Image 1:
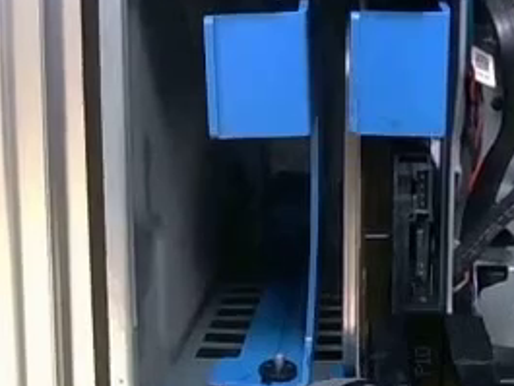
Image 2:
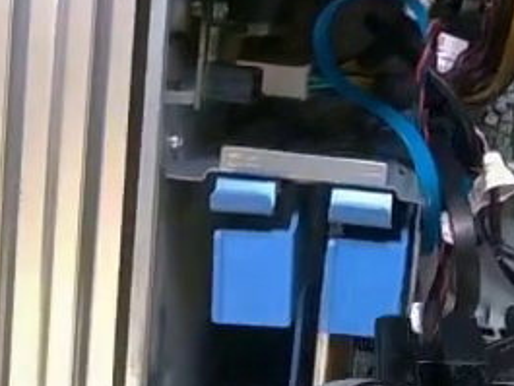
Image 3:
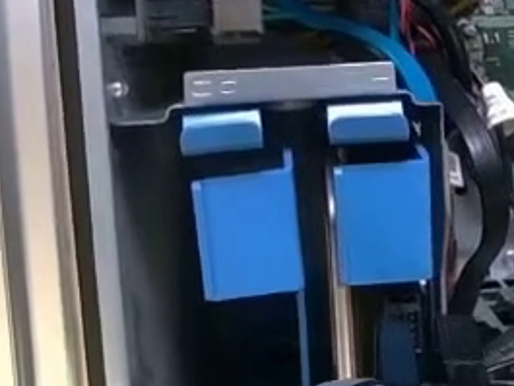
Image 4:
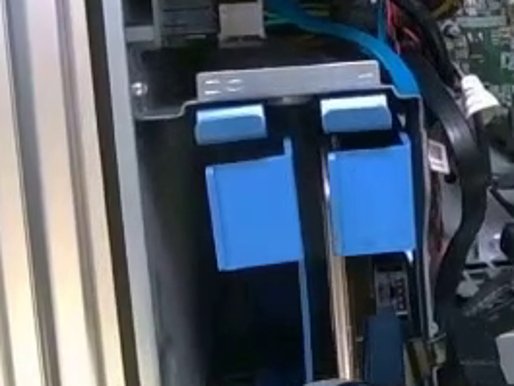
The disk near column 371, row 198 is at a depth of 19 centimeters.
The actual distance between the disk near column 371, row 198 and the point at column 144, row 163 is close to 5 centimeters.
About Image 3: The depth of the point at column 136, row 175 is 17 centimeters.
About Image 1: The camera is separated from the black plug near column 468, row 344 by 14 centimeters.
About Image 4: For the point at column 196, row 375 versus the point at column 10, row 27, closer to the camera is the point at column 196, row 375.
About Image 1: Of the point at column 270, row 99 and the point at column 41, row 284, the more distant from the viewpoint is the point at column 41, row 284.
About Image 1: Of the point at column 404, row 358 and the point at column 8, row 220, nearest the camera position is the point at column 404, row 358.
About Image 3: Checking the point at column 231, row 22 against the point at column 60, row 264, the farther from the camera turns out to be the point at column 60, row 264.
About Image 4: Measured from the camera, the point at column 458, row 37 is 31 centimeters away.
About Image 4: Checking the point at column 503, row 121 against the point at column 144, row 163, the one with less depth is the point at column 144, row 163.
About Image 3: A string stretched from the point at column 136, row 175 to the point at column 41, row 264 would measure 18 centimeters.
